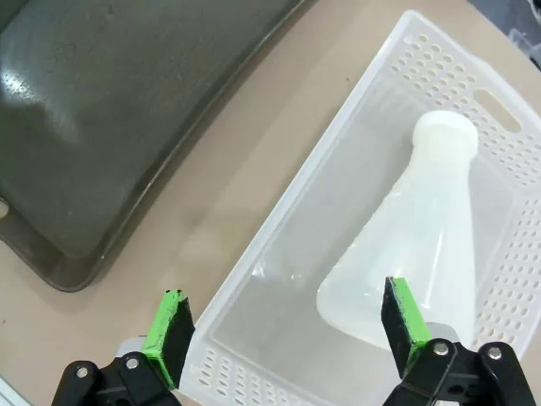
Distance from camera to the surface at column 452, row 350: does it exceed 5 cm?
Yes
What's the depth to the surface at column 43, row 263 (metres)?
~0.209 m
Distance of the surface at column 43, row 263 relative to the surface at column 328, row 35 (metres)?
~0.296 m
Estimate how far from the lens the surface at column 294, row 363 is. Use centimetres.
~24.1 cm
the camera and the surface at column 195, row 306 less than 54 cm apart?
Yes
